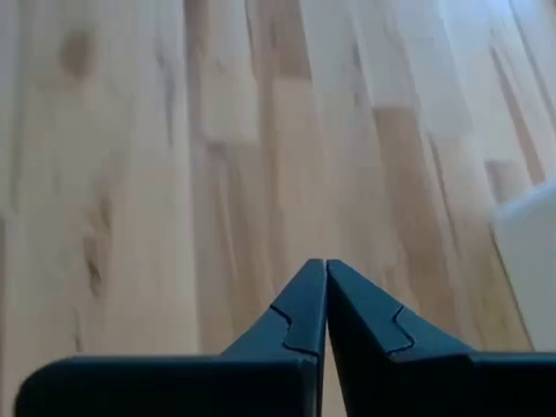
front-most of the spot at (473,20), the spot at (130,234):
the spot at (130,234)
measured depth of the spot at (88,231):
206 millimetres
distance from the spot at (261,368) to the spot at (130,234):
192 millimetres
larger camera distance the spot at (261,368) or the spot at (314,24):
the spot at (314,24)
